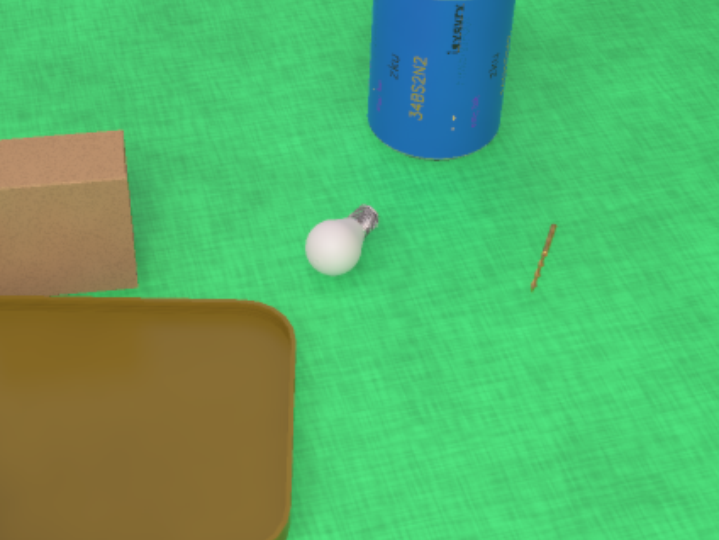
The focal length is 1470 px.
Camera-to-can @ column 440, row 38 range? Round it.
30 inches.
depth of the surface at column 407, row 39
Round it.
30 inches.
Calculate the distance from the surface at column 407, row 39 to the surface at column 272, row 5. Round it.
7 inches.
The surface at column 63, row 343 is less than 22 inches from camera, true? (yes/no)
No.
